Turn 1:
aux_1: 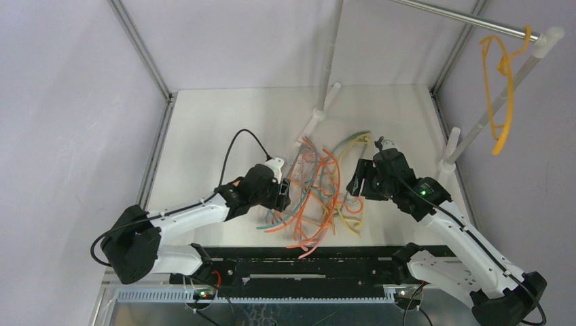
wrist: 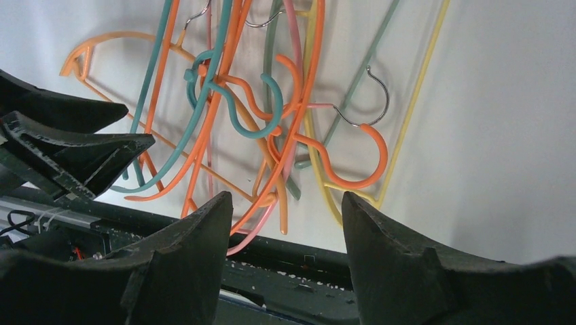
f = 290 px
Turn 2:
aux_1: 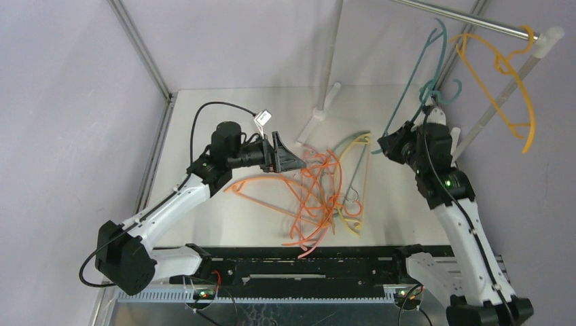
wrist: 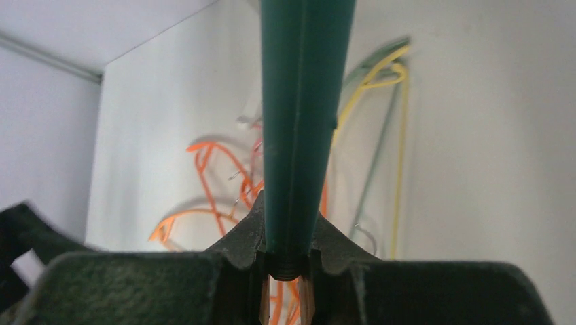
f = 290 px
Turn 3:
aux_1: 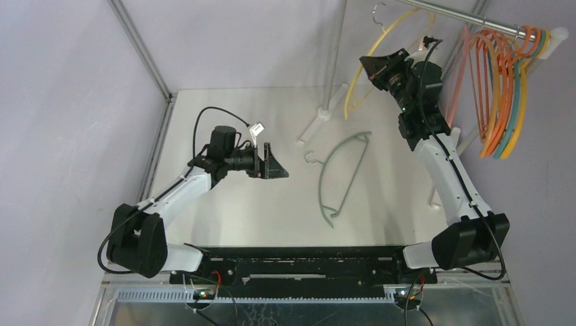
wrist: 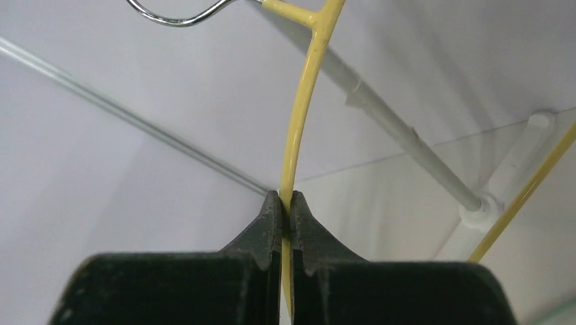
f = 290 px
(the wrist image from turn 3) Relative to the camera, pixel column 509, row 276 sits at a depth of 0.409 metres.
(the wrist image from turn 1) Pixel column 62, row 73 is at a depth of 0.430 metres.
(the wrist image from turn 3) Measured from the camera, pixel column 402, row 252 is 0.553 metres away.
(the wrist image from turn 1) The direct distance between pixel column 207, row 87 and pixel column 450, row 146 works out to 0.235 metres.
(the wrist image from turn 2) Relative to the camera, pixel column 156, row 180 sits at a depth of 0.629 metres.
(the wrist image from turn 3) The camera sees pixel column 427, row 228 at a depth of 0.539 metres.
